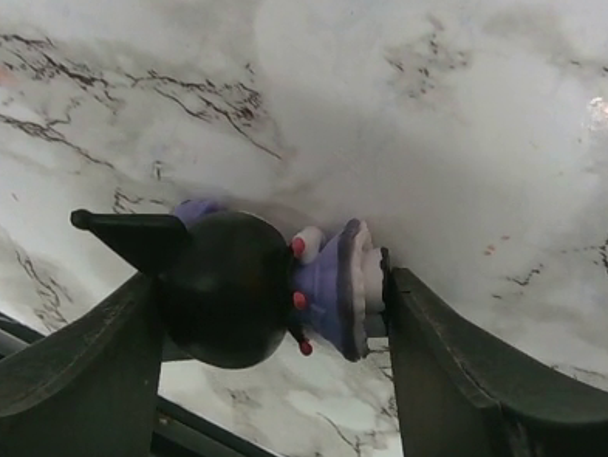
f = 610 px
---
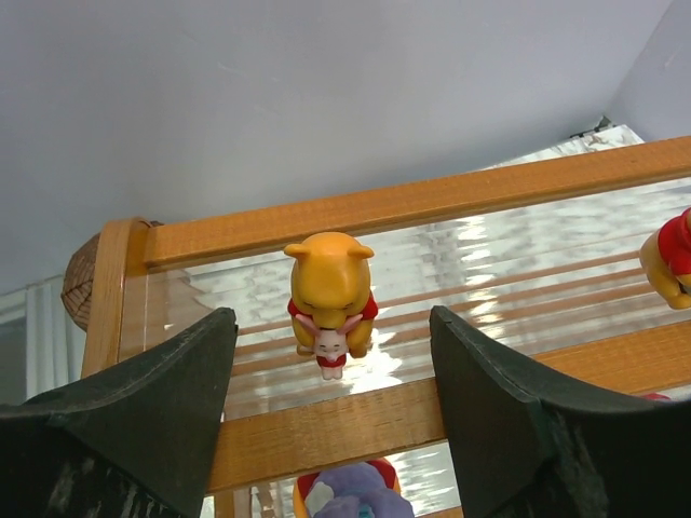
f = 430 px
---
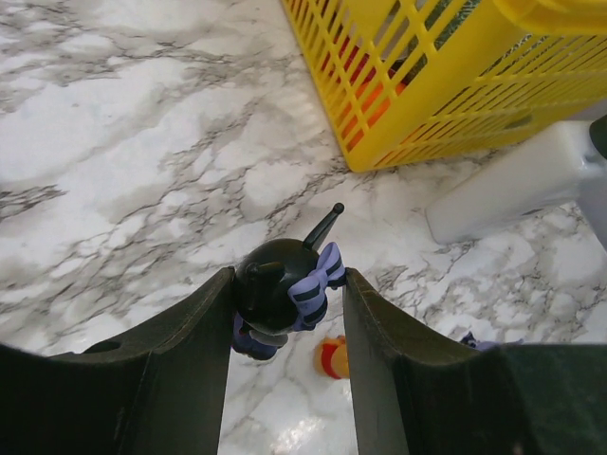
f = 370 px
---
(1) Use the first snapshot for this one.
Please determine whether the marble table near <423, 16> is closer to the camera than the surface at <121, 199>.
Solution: Yes
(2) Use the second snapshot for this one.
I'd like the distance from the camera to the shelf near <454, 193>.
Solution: 183 mm
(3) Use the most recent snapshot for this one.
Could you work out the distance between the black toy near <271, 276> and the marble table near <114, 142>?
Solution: 264 mm
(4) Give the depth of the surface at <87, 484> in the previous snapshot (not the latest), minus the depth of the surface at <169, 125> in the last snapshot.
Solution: -271 mm
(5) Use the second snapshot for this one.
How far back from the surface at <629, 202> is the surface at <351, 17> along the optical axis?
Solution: 200 mm
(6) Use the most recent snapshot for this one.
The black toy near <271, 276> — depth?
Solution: 120 mm
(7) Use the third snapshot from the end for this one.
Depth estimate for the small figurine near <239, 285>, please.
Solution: 133 mm
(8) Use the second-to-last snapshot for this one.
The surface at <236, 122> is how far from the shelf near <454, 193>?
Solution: 316 mm
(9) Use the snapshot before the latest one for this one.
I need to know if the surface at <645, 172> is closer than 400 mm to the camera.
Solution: Yes
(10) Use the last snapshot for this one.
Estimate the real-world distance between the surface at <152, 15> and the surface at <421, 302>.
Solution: 393 mm
